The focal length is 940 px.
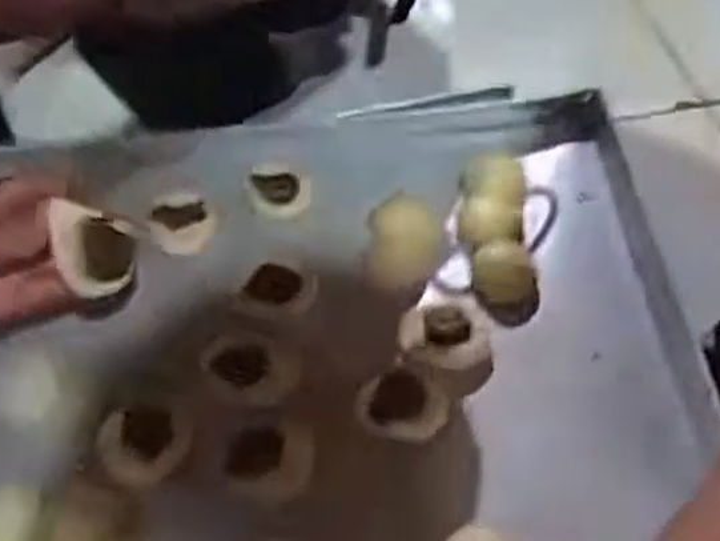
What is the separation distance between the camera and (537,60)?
0.851 metres

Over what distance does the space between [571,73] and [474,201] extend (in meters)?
0.263

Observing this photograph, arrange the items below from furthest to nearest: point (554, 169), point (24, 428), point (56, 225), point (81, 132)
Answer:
point (81, 132), point (554, 169), point (24, 428), point (56, 225)

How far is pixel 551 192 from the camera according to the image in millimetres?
685

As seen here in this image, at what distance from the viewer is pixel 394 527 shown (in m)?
0.533

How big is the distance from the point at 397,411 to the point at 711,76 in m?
0.488

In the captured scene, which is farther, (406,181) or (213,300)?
(406,181)

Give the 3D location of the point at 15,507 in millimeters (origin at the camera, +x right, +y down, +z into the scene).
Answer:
(-197, 135, 532)

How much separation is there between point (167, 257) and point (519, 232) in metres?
0.244

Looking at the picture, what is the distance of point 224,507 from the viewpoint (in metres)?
0.542

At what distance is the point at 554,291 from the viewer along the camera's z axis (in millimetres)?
632

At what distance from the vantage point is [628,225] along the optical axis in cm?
67.0

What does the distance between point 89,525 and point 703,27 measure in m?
0.670

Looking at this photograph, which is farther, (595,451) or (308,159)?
(308,159)

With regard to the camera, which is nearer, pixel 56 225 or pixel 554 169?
pixel 56 225

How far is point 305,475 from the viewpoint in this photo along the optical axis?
549 millimetres

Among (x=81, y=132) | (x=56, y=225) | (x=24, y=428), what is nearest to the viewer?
(x=56, y=225)

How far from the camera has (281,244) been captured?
0.648 meters

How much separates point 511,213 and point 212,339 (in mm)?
225

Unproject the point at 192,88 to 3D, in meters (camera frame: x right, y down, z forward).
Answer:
(-0.161, -0.174, 0.896)

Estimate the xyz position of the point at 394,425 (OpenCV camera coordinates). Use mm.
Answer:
(21, 94, 568)

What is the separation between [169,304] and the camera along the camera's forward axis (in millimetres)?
625

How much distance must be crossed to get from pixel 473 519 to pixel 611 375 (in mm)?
135
